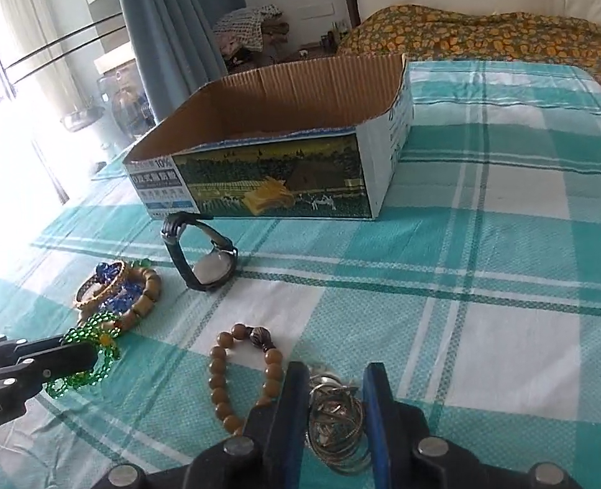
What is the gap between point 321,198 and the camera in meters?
0.322

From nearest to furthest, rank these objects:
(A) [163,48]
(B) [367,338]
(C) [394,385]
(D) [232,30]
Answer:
(C) [394,385] → (B) [367,338] → (A) [163,48] → (D) [232,30]

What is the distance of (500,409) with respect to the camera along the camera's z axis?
16.6cm

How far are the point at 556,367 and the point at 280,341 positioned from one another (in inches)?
6.83

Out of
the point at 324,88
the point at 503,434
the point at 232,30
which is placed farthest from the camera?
the point at 232,30

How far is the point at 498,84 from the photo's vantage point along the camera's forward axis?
1.649 ft

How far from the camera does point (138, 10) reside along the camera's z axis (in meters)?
1.544

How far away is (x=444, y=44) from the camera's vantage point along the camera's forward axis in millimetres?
1678

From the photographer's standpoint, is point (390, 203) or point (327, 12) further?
point (327, 12)

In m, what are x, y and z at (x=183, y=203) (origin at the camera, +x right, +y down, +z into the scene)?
(-0.125, -0.045, 0.393)

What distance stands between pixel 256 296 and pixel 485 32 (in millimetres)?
2036

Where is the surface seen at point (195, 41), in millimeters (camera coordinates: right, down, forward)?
(-585, -1102, 1812)

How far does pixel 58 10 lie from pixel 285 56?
2055mm

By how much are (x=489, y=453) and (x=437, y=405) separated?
0.040 m

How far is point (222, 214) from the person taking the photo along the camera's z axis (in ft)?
1.258

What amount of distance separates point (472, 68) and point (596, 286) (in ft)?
1.758

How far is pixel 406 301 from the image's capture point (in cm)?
24.3

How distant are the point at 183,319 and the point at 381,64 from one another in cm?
34.5

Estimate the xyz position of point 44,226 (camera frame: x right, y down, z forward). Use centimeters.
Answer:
(-44.9, -4.0, 55.9)

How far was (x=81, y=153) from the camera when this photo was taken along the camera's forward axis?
9.158 ft

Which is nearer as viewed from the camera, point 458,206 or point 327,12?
point 458,206

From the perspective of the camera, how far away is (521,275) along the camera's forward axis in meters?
0.229

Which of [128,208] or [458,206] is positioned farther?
[128,208]
